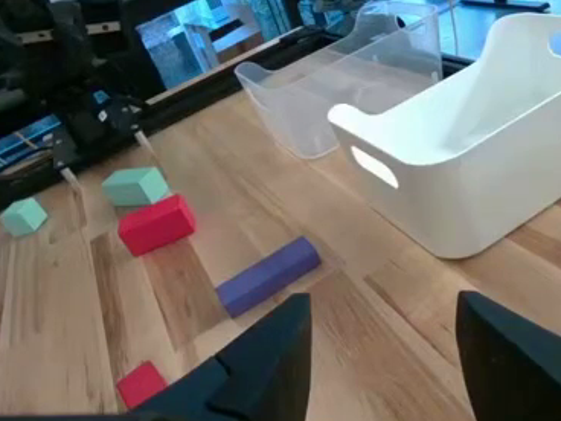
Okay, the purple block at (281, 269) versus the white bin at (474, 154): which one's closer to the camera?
The white bin.

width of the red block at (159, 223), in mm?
37 millimeters.

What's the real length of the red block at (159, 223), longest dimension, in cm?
6.3 centimeters.

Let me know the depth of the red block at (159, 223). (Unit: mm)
440 millimeters.

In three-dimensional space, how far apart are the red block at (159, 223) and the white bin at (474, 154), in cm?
29.3 centimeters.

